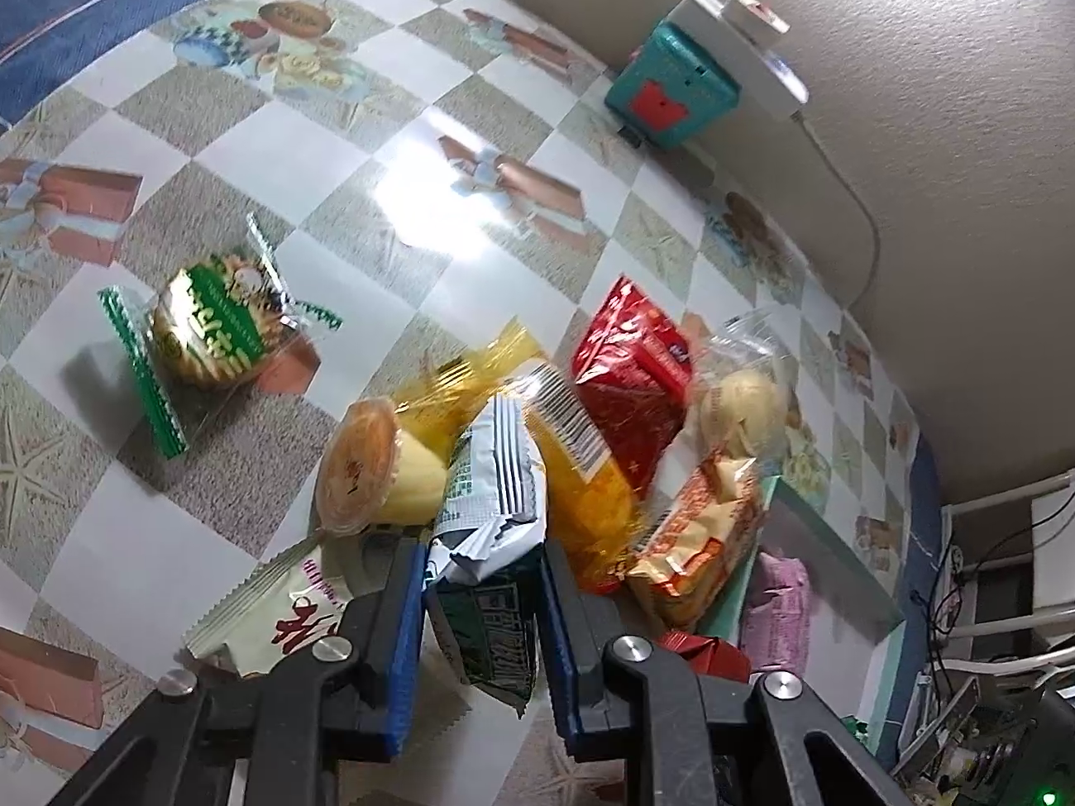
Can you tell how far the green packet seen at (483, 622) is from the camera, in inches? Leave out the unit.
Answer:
4.4
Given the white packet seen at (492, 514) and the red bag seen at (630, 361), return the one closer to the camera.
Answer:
white packet
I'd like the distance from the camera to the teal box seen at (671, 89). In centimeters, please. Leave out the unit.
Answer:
29.5
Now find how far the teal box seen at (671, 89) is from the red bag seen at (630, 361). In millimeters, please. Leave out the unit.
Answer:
249
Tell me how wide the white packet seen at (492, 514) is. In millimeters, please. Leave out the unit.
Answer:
24
